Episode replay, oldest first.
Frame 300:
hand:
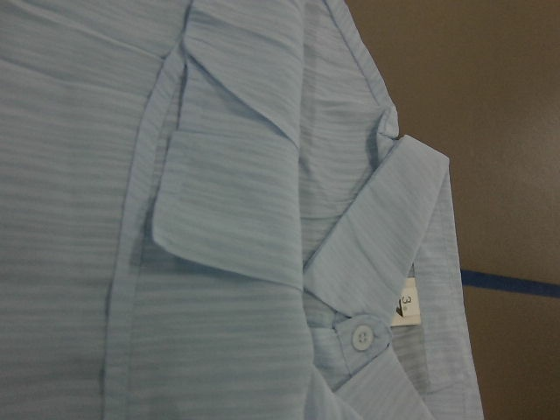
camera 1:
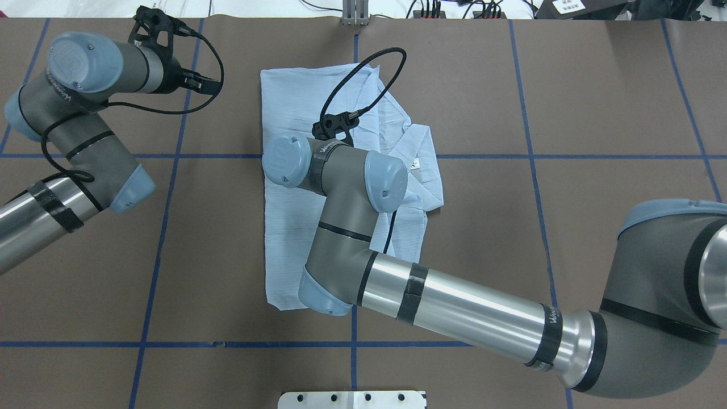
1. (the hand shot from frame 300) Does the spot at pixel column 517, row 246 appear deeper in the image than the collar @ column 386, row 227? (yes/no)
yes
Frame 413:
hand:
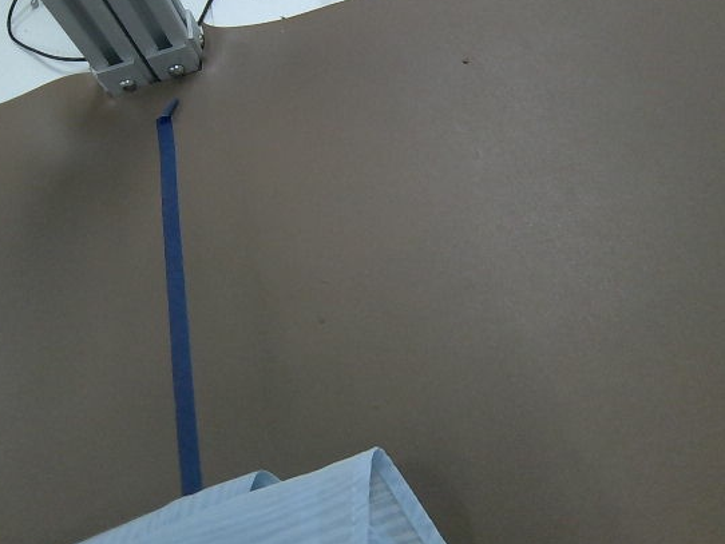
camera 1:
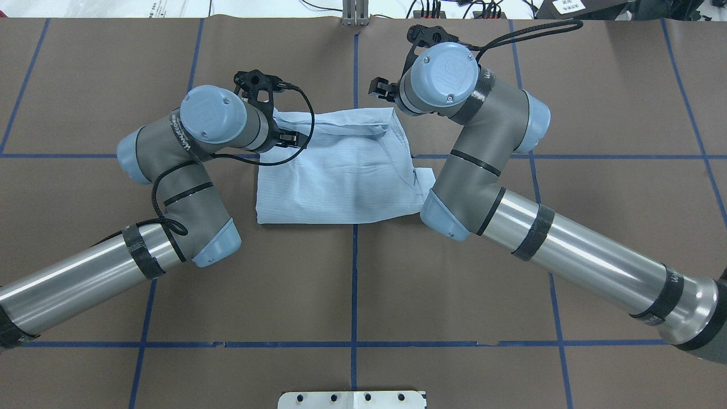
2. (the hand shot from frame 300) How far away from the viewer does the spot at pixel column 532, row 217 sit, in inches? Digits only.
12.0
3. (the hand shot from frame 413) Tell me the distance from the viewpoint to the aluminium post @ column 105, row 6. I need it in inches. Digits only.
13.2
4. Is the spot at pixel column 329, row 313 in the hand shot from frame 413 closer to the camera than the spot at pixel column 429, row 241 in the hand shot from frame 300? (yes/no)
no
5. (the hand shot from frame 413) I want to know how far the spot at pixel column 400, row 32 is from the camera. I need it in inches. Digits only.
14.9
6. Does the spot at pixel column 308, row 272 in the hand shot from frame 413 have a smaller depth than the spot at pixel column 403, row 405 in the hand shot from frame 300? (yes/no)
no
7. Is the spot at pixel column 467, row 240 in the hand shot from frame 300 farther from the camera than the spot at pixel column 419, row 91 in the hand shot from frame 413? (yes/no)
no
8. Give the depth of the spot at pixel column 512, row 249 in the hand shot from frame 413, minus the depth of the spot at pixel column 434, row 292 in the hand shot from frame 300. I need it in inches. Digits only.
2.9
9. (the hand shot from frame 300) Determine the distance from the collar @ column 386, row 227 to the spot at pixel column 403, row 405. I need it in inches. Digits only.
3.6
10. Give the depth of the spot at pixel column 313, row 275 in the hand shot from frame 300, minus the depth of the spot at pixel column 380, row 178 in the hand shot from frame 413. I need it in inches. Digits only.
-5.7
